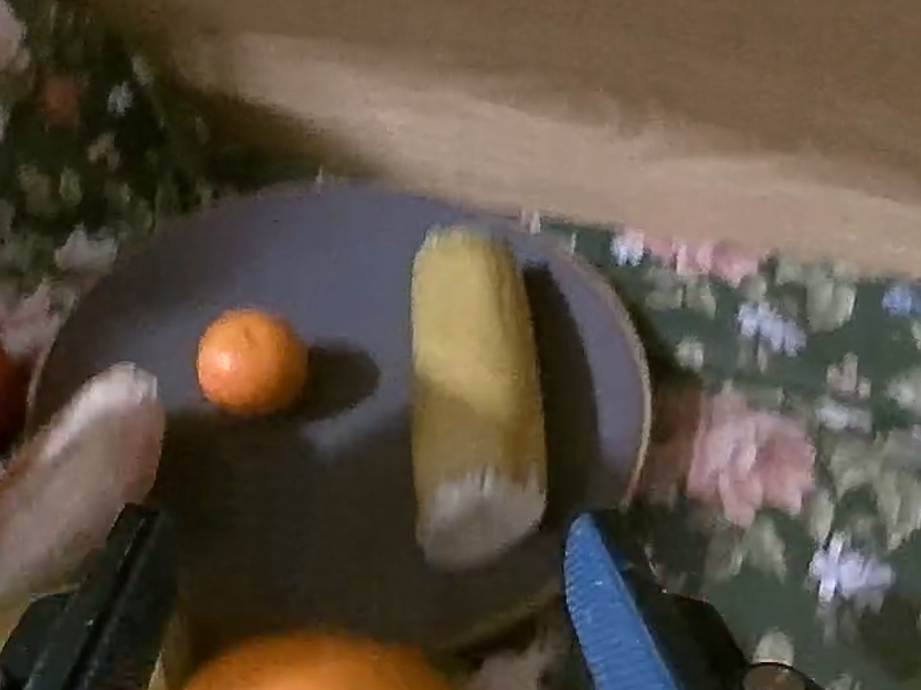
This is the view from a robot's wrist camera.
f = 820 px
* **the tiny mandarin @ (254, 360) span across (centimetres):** 3
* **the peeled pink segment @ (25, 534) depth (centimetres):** 19
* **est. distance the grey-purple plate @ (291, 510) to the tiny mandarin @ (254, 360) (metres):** 0.05
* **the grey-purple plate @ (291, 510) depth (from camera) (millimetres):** 232
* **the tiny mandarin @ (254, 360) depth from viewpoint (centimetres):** 24
